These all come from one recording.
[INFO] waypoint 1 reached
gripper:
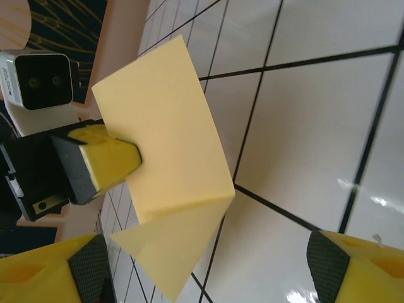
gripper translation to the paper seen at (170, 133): left 2.1 cm / up 1.6 cm / forward 7.5 cm
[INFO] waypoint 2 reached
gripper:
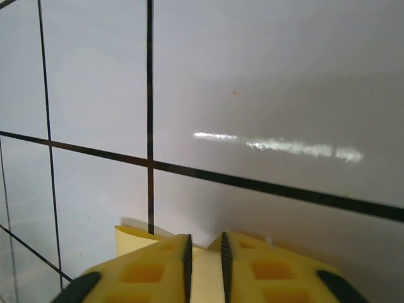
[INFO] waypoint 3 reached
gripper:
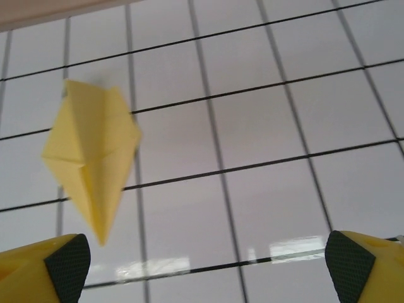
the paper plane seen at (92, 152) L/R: left
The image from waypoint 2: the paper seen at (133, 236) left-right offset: left 3.7 cm
